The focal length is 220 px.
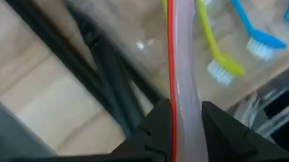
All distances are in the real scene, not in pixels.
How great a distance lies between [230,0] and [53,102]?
27.6 cm

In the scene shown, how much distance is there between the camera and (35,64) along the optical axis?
0.306 metres

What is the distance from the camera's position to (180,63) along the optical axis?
100 millimetres

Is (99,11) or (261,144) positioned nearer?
(261,144)

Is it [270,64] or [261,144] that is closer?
[261,144]

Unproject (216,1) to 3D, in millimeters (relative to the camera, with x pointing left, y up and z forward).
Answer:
(-93, 103, 275)

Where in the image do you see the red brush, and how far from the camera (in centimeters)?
[182, 35], 10.3 centimeters

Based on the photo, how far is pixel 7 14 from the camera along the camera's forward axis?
28.5 centimetres

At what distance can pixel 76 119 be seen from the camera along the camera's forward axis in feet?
1.082

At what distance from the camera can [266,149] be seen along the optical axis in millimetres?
58

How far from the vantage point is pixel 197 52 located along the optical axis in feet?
0.968

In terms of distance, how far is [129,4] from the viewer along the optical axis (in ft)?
0.928

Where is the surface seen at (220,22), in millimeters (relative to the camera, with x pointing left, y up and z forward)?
(-101, 78, 284)

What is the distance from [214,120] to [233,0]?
0.781 feet

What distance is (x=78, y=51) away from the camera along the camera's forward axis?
11.45 inches

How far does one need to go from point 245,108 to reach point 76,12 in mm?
260

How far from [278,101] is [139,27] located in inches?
9.26
